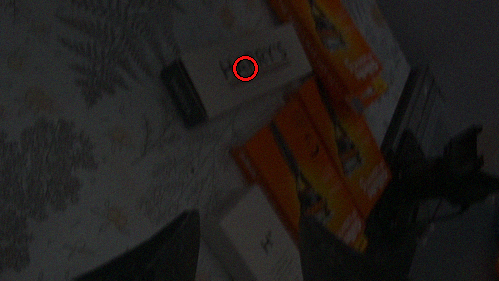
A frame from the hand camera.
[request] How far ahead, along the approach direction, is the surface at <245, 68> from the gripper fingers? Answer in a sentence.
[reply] The surface at <245, 68> is 8.2 in ahead.
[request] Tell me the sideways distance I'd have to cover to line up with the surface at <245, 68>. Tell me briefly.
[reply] 0.2 in to the left, approximately.
